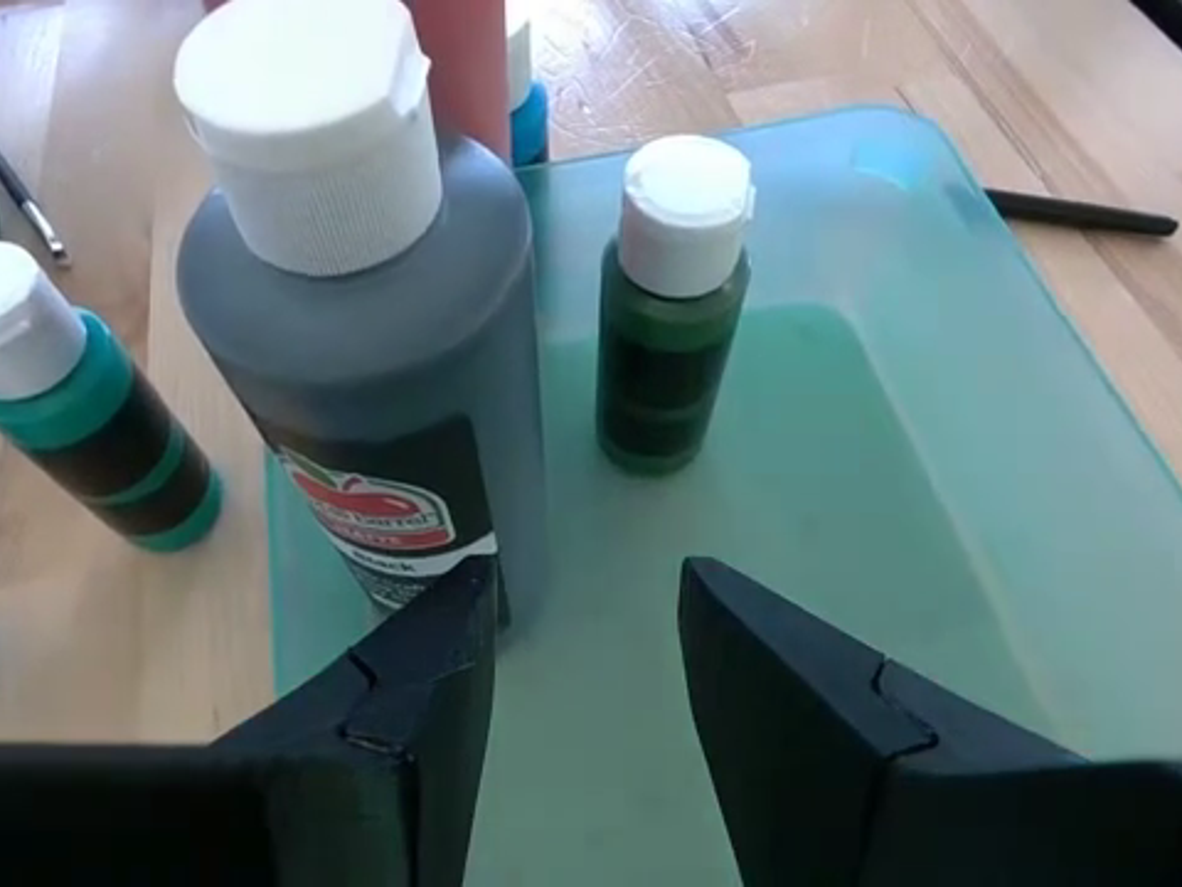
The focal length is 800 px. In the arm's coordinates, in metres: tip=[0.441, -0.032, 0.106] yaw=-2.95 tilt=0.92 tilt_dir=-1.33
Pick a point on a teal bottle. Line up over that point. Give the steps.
Teal bottle: pixel (62, 405)
Where the gripper would land: (580, 761)
Gap right in the image ≈ -0.111 m
Gap up in the image ≈ 0.061 m
Image right, in the arm's axes = (cos(yaw), sin(yaw)) = (cos(-2.95), sin(-2.95)) = (-0.982, -0.190)
Image up, in the arm's axes = (-sin(yaw), cos(yaw)) = (0.190, -0.982)
Move = gap right × image right + gap up × image up = -0.111 × (-0.982, -0.190) + 0.061 × (0.190, -0.982) = (0.121, -0.039) m
Target = tip + move = (0.441, -0.032) + (0.121, -0.039) = (0.562, -0.071) m
Distance to move = √(0.121² + (-0.039)²) = 0.127 m
Lined up before moving (within 0.02 m)? 0.127 ≥ 0.02, so no
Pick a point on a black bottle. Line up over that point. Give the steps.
Black bottle: pixel (355, 370)
Where the gripper would land: (580, 761)
Gap right in the image ≈ -0.028 m
Gap up in the image ≈ 0.020 m
Image right, in the arm's axes = (cos(yaw), sin(yaw)) = (cos(-2.95), sin(-2.95)) = (-0.982, -0.190)
Image up, in the arm's axes = (-sin(yaw), cos(yaw)) = (0.190, -0.982)
Move = gap right × image right + gap up × image up = -0.028 × (-0.982, -0.190) + 0.020 × (0.190, -0.982) = (0.031, -0.014) m
Target = tip + move = (0.441, -0.032) + (0.031, -0.014) = (0.472, -0.046) m
Distance to move = √(0.031² + (-0.014)²) = 0.034 m
Lined up before moving (within 0.02 m)? 0.034 ≥ 0.02, so no
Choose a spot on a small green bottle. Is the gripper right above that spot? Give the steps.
Small green bottle: pixel (673, 311)
Where the gripper would land: (580, 761)
Gap right in the image ≈ 0.025 m
Gap up in the image ≈ 0.080 m
Image right, in the arm's axes = (cos(yaw), sin(yaw)) = (cos(-2.95), sin(-2.95)) = (-0.982, -0.190)
Image up, in the arm's axes = (-sin(yaw), cos(yaw)) = (0.190, -0.982)
Move = gap right × image right + gap up × image up = 0.025 × (-0.982, -0.190) + 0.080 × (0.190, -0.982) = (-0.009, -0.083) m
Target = tip + move = (0.441, -0.032) + (-0.009, -0.083) = (0.432, -0.115) m
Distance to move = √((-0.009)² + (-0.083)²) = 0.083 m
Lined up (within 0.02 m)? 0.083 ≥ 0.02, so no
